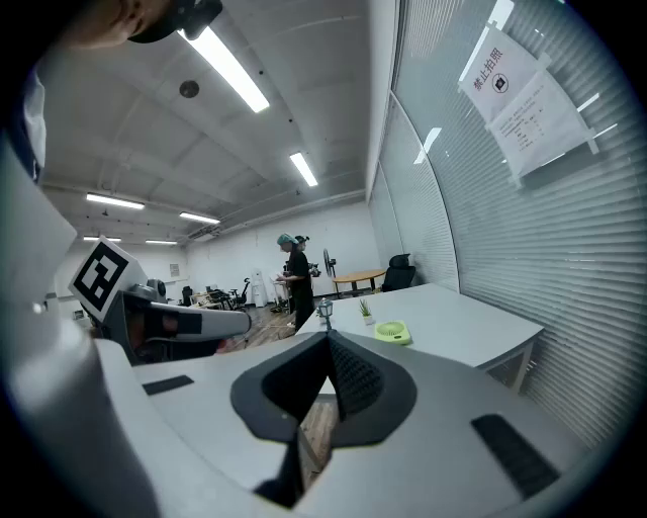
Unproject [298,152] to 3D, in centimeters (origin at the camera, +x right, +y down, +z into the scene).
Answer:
(-45.9, -169.7, 218.3)

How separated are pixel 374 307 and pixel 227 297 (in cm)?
264.6

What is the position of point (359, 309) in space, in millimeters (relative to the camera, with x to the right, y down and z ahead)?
(218, 353, 994)

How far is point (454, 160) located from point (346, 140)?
3.215 metres

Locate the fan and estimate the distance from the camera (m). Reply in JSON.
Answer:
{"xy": [391, 331], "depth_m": 0.550}

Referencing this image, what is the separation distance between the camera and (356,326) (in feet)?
2.443

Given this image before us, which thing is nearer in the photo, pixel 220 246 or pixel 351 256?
pixel 351 256

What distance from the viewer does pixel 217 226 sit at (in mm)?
4672

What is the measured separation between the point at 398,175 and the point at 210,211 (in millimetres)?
5602

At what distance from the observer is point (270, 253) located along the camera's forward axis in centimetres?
476.6

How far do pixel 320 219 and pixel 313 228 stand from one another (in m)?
0.347

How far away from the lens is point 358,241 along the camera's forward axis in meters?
4.284

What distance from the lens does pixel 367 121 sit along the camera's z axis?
6.030 feet

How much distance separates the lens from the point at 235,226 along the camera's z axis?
4.555m

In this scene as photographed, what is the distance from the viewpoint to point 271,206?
4.484 metres

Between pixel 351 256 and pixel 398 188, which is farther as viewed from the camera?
pixel 351 256

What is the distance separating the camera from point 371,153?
2211mm

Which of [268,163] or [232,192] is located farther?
[232,192]
